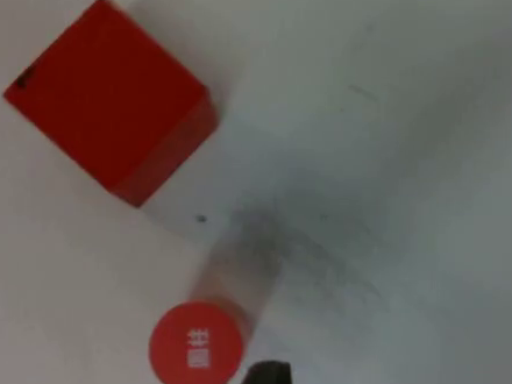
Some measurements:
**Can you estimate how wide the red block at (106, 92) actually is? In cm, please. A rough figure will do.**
6 centimeters

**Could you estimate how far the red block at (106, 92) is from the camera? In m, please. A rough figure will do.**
0.23 meters

